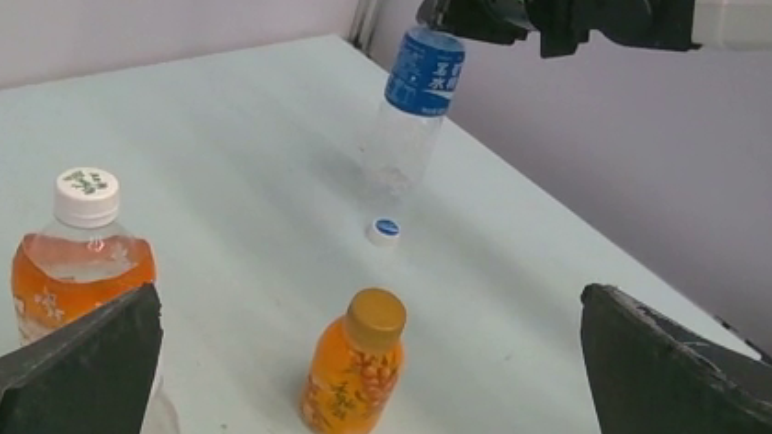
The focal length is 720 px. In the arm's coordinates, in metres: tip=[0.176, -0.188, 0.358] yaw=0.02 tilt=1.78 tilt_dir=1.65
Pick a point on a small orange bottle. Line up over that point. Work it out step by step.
Small orange bottle: at (357, 365)
Going straight down, the gripper lands: below the picture
Offset right in the picture ≈ 0.064 m
Offset up in the picture ≈ 0.217 m
Picture right, in the arm's axes = (cos(yaw), sin(yaw)) = (cos(0.02), sin(0.02)) = (1.000, 0.020)
Picture up, in the arm's axes = (-sin(yaw), cos(yaw)) = (-0.020, 1.000)
Move = offset right × picture right + offset up × picture up = 0.064 × (1.000, 0.020) + 0.217 × (-0.020, 1.000) = (0.060, 0.218) m
Goal = tip + move = (0.176, -0.188) + (0.060, 0.218) = (0.236, 0.030) m
Length of the move = √(0.060² + 0.218²) = 0.226 m
Lined up before moving (within 0.02 m)? 0.226 ≥ 0.02, so no
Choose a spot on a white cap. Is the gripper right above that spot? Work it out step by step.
White cap: at (83, 194)
Going straight down, the gripper lands: below the picture
Offset right in the picture ≈ -0.107 m
Offset up in the picture ≈ 0.171 m
Picture right, in the arm's axes = (cos(yaw), sin(yaw)) = (cos(0.02), sin(0.02)) = (1.000, 0.020)
Picture up, in the arm's axes = (-sin(yaw), cos(yaw)) = (-0.020, 1.000)
Move = offset right × picture right + offset up × picture up = -0.107 × (1.000, 0.020) + 0.171 × (-0.020, 1.000) = (-0.110, 0.169) m
Goal = tip + move = (0.176, -0.188) + (-0.110, 0.169) = (0.066, -0.019) m
Length of the move = √((-0.110)² + 0.169²) = 0.202 m
Lined up (within 0.02 m)? 0.202 ≥ 0.02, so no
